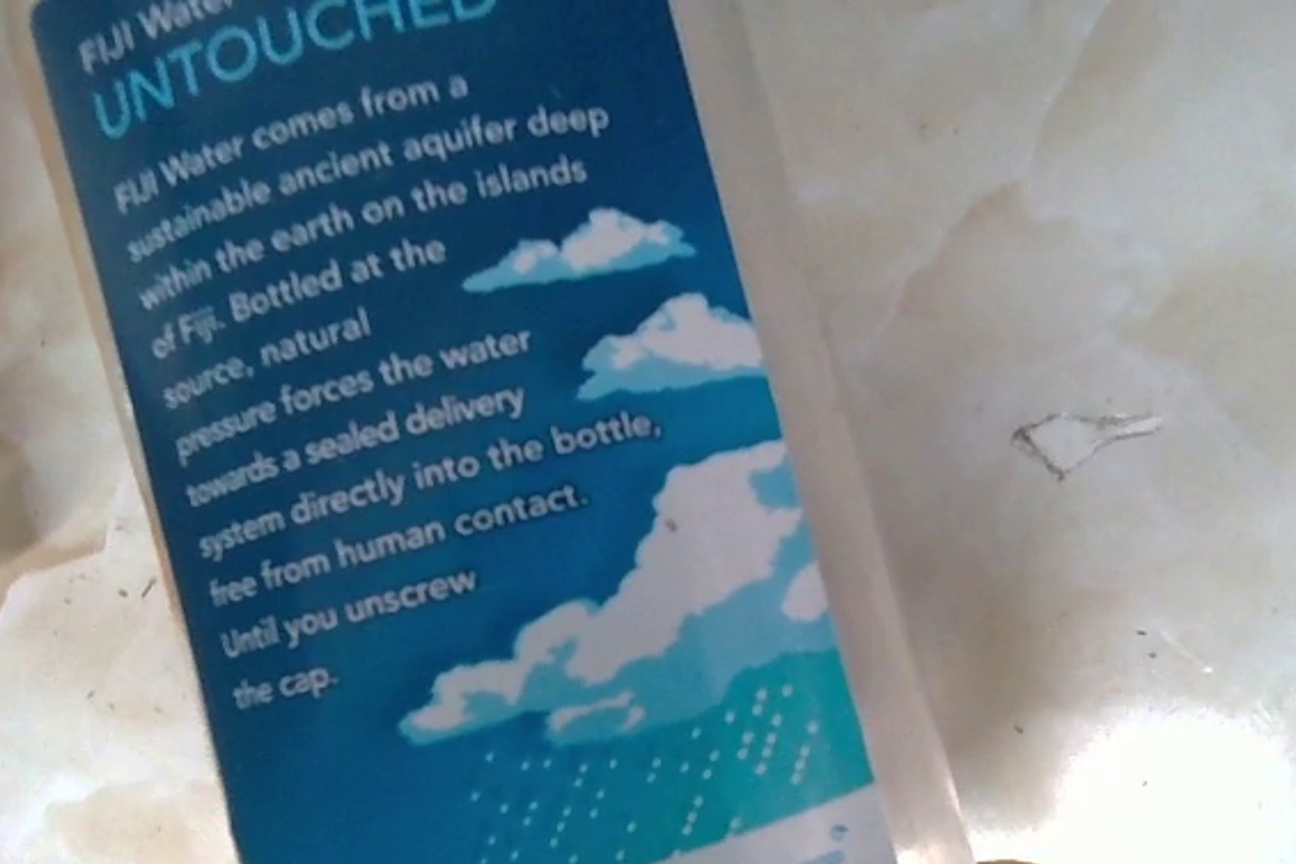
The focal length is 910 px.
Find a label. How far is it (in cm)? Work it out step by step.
Pixel: (556, 803)
Endpoints: (187, 623), (791, 476)
Span in pixels = sqrt((791 - 187)^2 + (623 - 476)^2) = 622 px
True span: about 4.1 cm
Depth = focal length * true span / span in pixels = 910 * 4.1 / 622 = 6.0 cm
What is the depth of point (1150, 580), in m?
0.110
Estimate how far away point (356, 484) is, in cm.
5.5
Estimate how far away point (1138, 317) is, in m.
0.105
